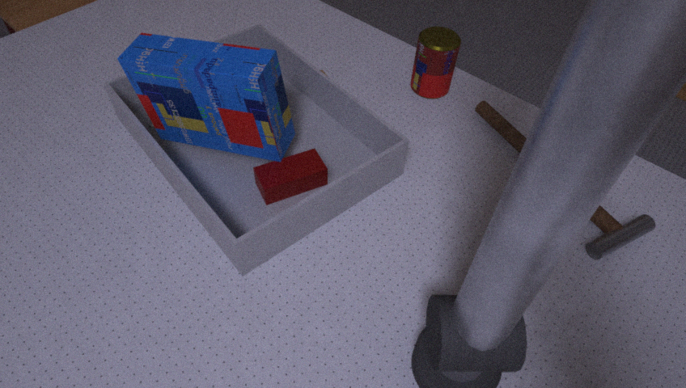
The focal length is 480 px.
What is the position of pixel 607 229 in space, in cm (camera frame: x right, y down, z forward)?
(38.0, 5.2, 68.8)

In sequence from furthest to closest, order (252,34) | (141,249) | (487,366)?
(252,34), (141,249), (487,366)

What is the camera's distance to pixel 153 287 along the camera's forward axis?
623 mm

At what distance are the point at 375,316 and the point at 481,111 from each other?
43.6 centimetres

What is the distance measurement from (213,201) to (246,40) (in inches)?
13.81

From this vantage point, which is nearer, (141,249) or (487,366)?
(487,366)

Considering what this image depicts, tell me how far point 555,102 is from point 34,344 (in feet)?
2.027

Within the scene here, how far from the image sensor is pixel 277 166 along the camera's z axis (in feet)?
2.346

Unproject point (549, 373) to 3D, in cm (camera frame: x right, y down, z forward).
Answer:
(24.6, 21.3, 56.8)

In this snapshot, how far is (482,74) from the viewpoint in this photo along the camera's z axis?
6.768 feet

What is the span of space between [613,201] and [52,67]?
1.024 meters

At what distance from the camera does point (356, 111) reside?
0.773 m

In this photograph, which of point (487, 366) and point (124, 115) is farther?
point (124, 115)

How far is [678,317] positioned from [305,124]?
2.005 ft

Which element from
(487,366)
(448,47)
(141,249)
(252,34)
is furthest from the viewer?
(252,34)

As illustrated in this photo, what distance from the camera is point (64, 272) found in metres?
0.633

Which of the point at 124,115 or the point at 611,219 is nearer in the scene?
the point at 611,219

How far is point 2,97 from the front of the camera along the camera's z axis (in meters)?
0.854

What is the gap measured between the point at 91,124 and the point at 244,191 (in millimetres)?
315

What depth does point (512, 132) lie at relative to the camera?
80.4 cm

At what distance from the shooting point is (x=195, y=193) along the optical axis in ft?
2.066

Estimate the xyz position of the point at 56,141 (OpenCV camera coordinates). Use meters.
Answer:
(-0.473, -0.086, 0.787)

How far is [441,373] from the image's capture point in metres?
0.528
